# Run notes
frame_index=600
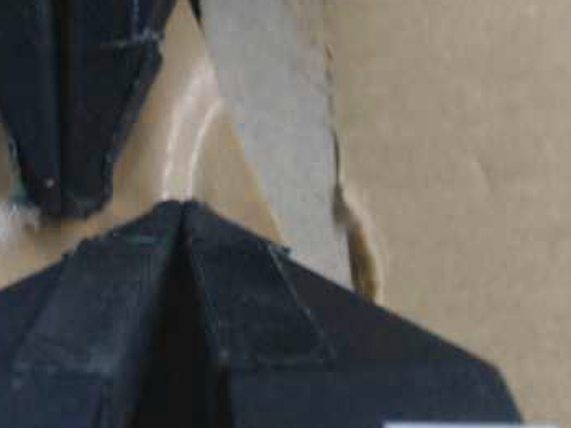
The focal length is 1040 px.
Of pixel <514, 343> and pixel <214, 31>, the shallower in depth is pixel <514, 343>.
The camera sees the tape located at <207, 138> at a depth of 16.7 cm.
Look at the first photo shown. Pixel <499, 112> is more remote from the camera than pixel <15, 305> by 7.9 cm.
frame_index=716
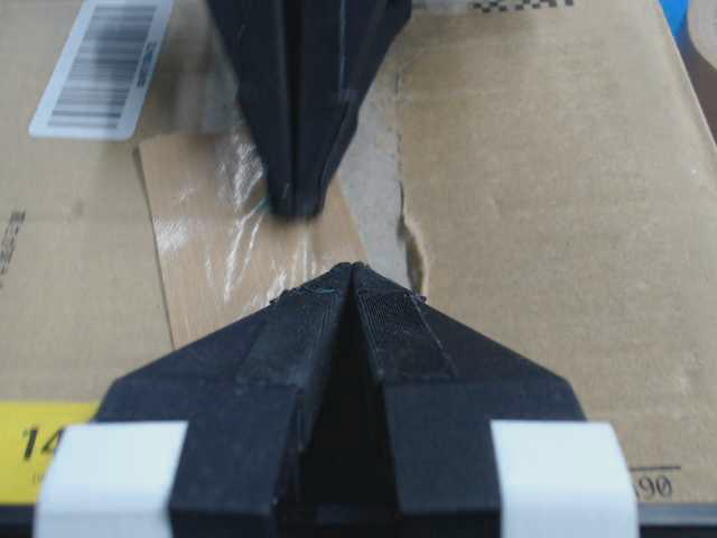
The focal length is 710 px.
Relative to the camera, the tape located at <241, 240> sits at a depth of 15.4 cm.
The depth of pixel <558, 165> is 16.2 cm.
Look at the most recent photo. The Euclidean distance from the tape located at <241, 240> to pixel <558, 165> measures 7.3 cm.
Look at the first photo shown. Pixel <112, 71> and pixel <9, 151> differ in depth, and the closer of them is pixel <112, 71>.
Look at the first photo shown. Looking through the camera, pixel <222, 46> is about 17.7 cm away.
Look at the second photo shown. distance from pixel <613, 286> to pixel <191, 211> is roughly 9.2 cm
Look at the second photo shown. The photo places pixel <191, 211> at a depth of 15.9 cm.
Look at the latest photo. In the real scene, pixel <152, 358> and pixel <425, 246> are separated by 6.1 cm, point to point.
